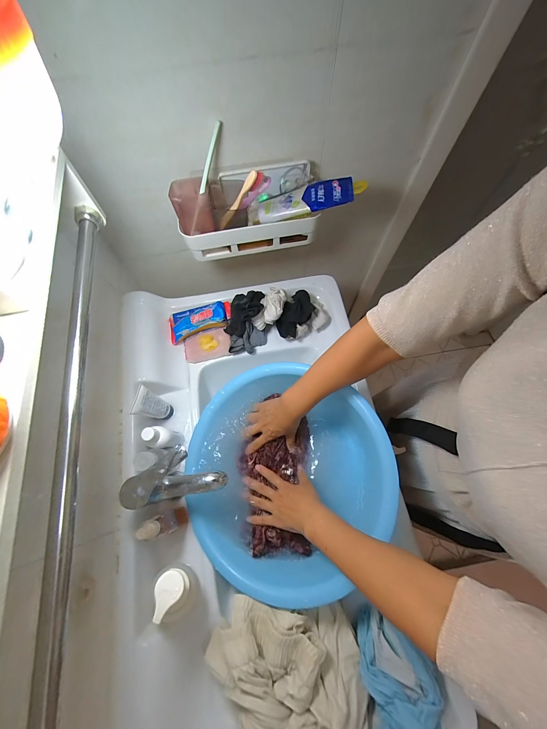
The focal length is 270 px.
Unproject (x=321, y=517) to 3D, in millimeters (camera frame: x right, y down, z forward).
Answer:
(72, 229, 403)

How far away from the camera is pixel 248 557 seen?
18.40 inches

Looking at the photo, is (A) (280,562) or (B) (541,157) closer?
(A) (280,562)

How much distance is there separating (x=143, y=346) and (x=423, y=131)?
2.165 feet

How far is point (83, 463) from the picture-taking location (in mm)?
438

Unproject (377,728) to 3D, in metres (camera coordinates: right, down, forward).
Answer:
(0.146, 0.511, 0.379)

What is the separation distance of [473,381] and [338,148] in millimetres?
482

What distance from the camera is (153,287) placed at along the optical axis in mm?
693

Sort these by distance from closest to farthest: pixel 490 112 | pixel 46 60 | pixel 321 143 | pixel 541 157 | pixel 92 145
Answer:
pixel 46 60, pixel 92 145, pixel 321 143, pixel 490 112, pixel 541 157

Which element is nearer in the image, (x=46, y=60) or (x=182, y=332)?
(x=46, y=60)

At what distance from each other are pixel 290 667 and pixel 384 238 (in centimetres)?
86.3

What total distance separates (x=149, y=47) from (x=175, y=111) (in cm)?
6.5

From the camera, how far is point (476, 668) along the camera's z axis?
0.210 meters

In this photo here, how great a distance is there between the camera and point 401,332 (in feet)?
1.008

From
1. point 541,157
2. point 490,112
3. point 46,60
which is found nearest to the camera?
point 46,60

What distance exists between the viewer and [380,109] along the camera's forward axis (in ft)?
1.443

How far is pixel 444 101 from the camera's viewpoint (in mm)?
428

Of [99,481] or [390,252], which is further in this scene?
[390,252]

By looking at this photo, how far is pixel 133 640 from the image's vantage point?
1.298 ft

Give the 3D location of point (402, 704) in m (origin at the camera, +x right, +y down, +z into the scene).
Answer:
(0.176, 0.464, 0.367)

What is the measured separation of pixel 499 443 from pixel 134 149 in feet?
2.013

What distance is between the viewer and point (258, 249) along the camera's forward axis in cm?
52.4

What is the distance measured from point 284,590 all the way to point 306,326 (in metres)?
0.473
